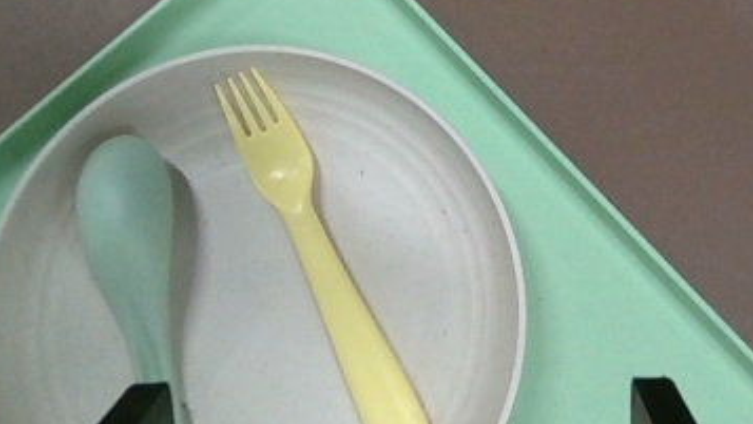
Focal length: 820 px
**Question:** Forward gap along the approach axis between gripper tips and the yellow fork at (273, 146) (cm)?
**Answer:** ~16.0 cm

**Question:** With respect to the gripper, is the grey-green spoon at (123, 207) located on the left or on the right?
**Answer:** left

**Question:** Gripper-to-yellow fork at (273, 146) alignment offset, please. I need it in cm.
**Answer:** left 6.0 cm / up 2.6 cm

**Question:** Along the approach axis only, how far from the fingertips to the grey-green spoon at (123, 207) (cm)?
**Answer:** ~13.7 cm

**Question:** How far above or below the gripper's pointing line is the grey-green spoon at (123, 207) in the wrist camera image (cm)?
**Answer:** up 0.7 cm

